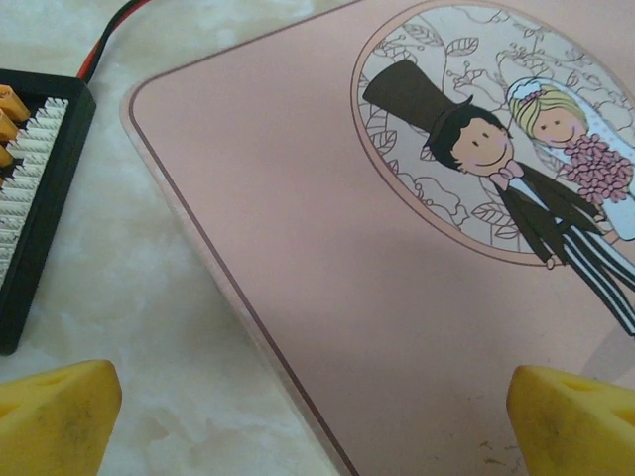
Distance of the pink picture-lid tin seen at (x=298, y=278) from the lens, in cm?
Roughly 10.8 cm
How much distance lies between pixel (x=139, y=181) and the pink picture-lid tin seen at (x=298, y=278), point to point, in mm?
Roughly 139 mm
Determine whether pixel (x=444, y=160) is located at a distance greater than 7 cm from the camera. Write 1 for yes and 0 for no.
1
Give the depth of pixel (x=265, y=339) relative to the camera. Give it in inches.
Roughly 4.0 in
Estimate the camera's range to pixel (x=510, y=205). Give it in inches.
Roughly 4.9 in
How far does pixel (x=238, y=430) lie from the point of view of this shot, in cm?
Roughly 16.8 cm
